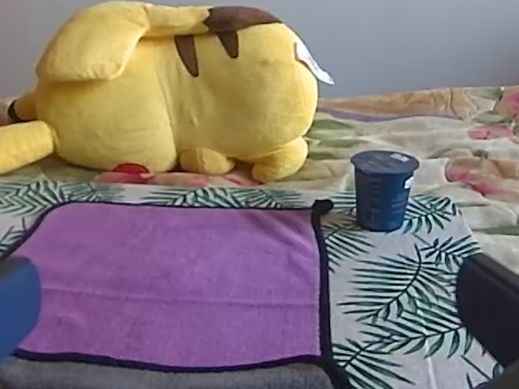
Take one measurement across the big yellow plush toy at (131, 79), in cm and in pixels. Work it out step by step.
Actual size ≈ 21.1 cm
Edge pixels: (130, 162), (133, 2)
Apparent size = √((133 - 130)² + (162 - 2)²) = 160 px
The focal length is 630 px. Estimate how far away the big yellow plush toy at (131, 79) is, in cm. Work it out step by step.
Distance = focal length × actual size / apparent size = 630 × 21.1 / 160 = 83.1 cm
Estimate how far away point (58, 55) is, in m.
0.762
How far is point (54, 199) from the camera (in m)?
0.670
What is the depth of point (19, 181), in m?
0.715
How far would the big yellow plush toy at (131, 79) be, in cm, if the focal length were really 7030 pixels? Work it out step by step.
Distance = focal length × actual size / apparent size = 7030 × 21.1 / 160 = 927.1 cm
